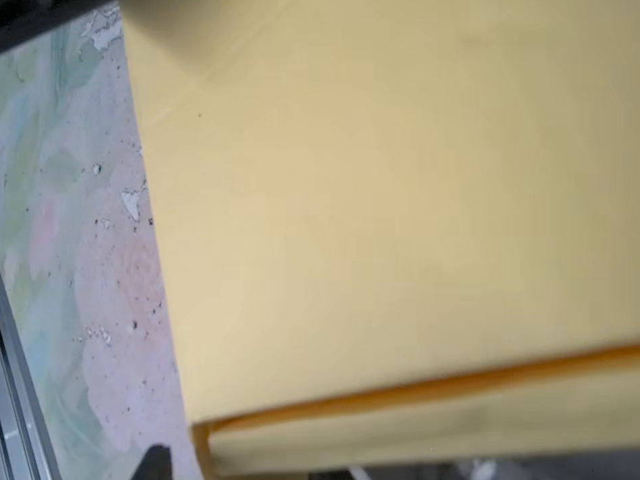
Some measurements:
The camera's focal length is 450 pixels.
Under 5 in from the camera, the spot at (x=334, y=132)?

yes

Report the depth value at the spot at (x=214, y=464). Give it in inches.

3.6 in

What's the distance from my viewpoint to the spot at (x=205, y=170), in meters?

0.091 m

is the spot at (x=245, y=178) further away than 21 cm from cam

no

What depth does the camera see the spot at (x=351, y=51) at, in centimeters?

7.4 cm

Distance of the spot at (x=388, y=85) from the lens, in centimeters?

7.1 cm

